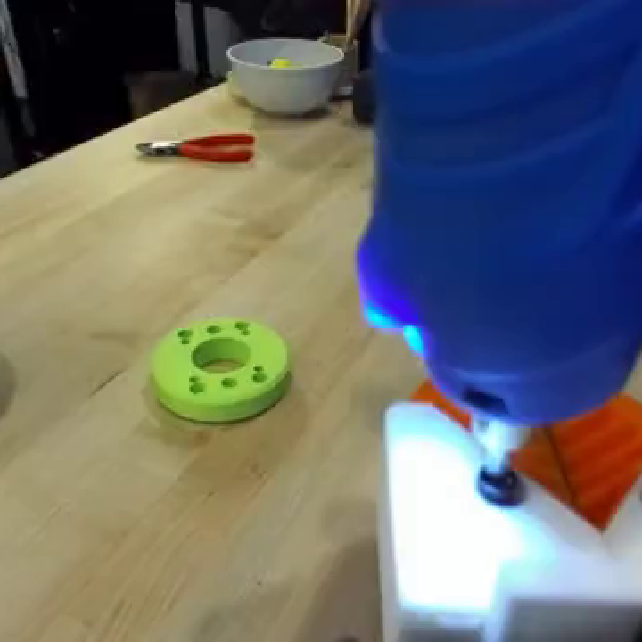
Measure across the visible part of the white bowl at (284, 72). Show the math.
Physical size ≈ 14.2 cm
Edges: (229, 76), (339, 76)
Size in pixels = 339 - 229 = 110 px
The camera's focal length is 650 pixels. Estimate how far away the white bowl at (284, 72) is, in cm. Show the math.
Distance from the camera = focal length · physical size / size in pixels = 650 · 14.2 / 110 = 83.9 cm
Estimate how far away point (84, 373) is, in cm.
43.4
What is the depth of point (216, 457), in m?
0.378
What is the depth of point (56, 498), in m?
0.350
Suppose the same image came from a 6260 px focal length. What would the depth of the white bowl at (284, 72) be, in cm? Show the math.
Distance from the camera = focal length · physical size / size in pixels = 6260 · 14.2 / 110 = 808.1 cm
